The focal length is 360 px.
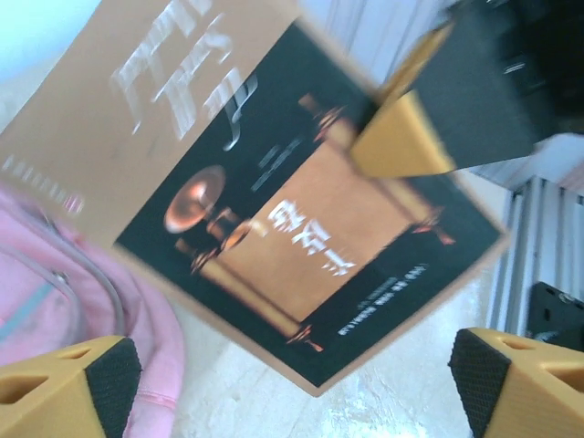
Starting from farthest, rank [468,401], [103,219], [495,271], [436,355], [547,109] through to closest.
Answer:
[495,271], [436,355], [103,219], [547,109], [468,401]

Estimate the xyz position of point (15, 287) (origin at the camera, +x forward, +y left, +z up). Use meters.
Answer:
(0.265, 0.206, -0.054)

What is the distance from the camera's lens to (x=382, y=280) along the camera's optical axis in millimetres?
178

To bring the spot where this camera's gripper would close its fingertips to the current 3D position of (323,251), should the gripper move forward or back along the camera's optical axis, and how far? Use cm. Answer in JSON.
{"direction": "forward", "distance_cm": 8.1}

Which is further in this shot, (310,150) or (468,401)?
(310,150)

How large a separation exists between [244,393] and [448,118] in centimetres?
28.5

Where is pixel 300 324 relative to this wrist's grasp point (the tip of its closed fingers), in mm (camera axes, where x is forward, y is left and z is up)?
(94, -6, -23)

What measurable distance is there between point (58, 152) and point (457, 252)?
0.187 meters

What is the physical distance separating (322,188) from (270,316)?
7.3 cm

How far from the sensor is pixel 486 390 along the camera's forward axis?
0.079 meters

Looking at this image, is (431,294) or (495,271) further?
(495,271)

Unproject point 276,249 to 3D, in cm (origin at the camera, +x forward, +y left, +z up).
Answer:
(17.4, 0.6, -1.6)

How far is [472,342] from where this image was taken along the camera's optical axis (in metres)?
0.084

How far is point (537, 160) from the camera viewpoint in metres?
0.549

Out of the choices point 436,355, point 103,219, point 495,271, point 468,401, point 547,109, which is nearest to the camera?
point 468,401

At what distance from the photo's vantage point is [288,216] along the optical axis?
0.170 m

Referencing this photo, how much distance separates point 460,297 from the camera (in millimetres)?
411

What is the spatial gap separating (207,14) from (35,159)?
9.4 cm

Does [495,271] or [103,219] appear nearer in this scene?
[103,219]

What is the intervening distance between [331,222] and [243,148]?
54 mm

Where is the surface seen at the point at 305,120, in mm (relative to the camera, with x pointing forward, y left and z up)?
(157, -7, 42)

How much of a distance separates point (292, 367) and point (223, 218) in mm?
94

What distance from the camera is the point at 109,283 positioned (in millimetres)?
305

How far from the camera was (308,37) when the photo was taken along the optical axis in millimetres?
146

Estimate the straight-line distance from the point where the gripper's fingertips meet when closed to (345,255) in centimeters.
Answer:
8.7

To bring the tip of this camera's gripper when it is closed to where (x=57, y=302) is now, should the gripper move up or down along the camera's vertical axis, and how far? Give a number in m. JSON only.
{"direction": "down", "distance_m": 0.030}

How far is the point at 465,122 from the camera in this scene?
13.1 centimetres
